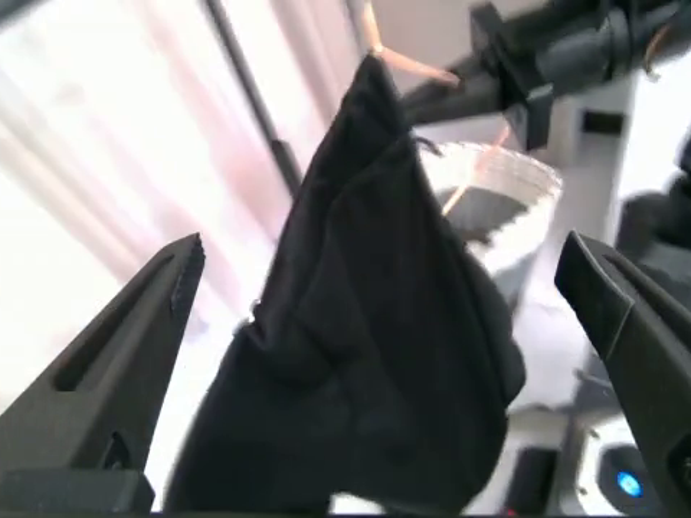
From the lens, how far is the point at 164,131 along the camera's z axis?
1.238m

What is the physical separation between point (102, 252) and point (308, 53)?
37.30 inches

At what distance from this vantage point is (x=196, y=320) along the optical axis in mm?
1479

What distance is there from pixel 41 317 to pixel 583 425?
114.1cm

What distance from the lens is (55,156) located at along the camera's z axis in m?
1.028

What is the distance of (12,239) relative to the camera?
999 mm

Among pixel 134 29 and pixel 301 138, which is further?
pixel 301 138

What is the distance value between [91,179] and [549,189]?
3.478 feet

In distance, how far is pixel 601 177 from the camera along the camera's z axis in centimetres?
160.0

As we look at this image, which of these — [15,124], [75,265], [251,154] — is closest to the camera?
[15,124]

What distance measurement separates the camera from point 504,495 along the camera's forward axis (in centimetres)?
82.9

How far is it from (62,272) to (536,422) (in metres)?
1.098

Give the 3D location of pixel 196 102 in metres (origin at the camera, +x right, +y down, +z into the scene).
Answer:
(-0.411, -0.434, 1.299)

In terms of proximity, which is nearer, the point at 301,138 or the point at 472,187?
the point at 472,187

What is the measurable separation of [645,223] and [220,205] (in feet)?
3.820

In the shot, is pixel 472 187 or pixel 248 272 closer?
pixel 472 187

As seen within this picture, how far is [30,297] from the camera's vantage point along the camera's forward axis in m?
1.064

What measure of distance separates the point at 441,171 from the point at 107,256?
2.891ft

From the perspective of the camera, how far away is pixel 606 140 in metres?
1.697

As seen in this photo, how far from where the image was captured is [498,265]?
103.3cm

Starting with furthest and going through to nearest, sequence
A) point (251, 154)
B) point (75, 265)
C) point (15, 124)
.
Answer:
point (251, 154)
point (75, 265)
point (15, 124)

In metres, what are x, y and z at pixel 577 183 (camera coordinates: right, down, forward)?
(0.803, -0.260, 1.609)

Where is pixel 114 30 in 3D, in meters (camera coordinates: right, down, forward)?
(-0.528, -0.523, 1.067)
